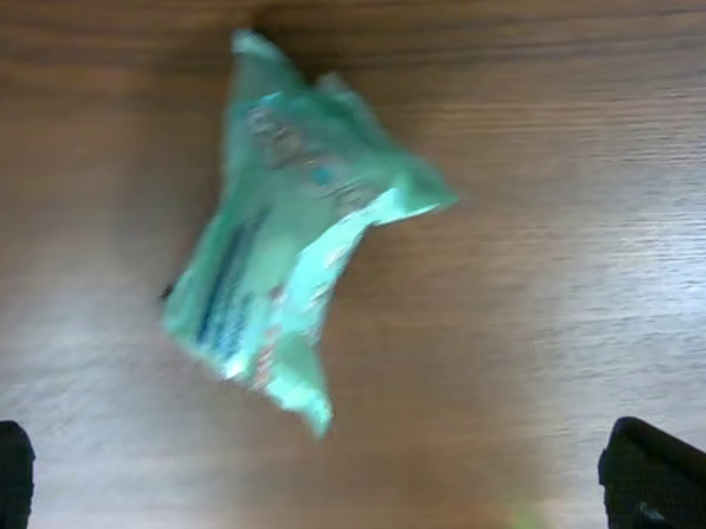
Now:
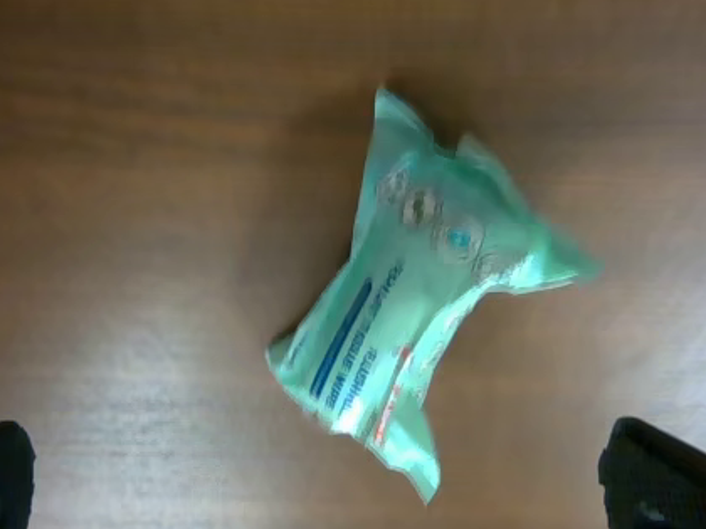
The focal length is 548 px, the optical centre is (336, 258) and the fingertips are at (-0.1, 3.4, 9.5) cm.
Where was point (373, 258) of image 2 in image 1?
[244, 203]
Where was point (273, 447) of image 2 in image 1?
[175, 400]
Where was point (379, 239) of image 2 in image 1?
[249, 183]
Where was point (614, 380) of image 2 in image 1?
[497, 304]
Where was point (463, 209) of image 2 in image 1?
[326, 147]
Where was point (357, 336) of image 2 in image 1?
[233, 282]
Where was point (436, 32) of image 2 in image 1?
out of view
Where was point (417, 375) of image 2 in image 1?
[301, 314]
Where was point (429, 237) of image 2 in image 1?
[294, 177]
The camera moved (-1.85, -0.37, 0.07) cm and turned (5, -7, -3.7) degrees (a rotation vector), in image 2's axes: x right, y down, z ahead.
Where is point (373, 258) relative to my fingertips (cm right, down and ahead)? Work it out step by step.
Match in image 1: (244, 203)
Lens distortion: small
With the camera's turn undone = (244, 203) rotated by (-5, 7, 3.7) degrees = (314, 248)
Disparity in x = 314 - 373 = -59 px
Pixels from centre = 314 - 336 = -22 px
Depth = (focal length × move right - pixels from centre × move ahead) / disparity = (548 × (-1.85) - (-22) × 0.07) / (-59) = (-1013.8 - (-1.54)) / (-59) = -1012.26 / (-59) = 17.2 cm
Right of the camera = (x - centre x) × depth / focal length = (373 - 336) × 17.2 / 548 = 1.2 cm
Down from the camera = (y - centre y) × depth / focal length = (258 - 258) × 17.2 / 548 = 0.0 cm
From the fingertips = (right, down, depth) - fingertips = (1.2, 0.0, 17.2) - (-0.1, 3.4, 9.5) = (1.3, -3.4, 7.7) cm
Between the fingers? no
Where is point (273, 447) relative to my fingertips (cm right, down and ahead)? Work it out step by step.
Match in image 1: (175, 400)
Lens distortion: small
With the camera's turn undone = (175, 400) rotated by (-5, 7, 3.7) degrees = (232, 439)
Disparity in x = 232 - 273 = -41 px
Pixels from centre = 232 - 336 = -104 px
Depth = (focal length × move right - pixels from centre × move ahead) / disparity = (548 × (-1.85) - (-104) × 0.07) / (-41) = (-1013.8 - (-7.28)) / (-41) = -1006.52 / (-41) = 24.5 cm
Right of the camera = (x - centre x) × depth / focal length = (273 - 336) × 24.5 / 548 = -2.8 cm
Down from the camera = (y - centre y) × depth / focal length = (447 - 258) × 24.5 / 548 = 8.4 cm
From the fingertips = (right, down, depth) - fingertips = (-2.8, 8.4, 24.5) - (-0.1, 3.4, 9.5) = (-2.7, 5.0, 15.0) cm
Between the fingers? no
